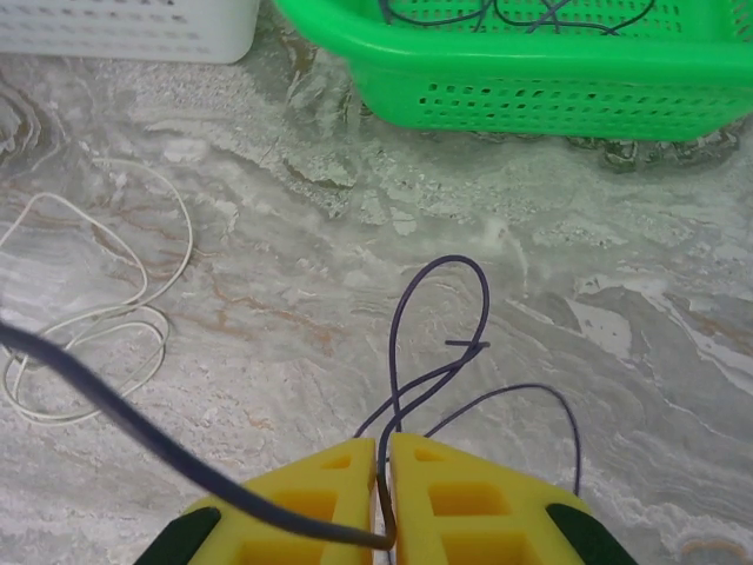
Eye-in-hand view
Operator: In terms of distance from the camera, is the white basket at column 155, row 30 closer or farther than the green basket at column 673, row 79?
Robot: farther
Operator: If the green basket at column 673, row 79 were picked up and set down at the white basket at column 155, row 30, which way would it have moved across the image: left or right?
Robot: left
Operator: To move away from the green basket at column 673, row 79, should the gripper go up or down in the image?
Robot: down
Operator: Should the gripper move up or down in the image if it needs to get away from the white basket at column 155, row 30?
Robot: down
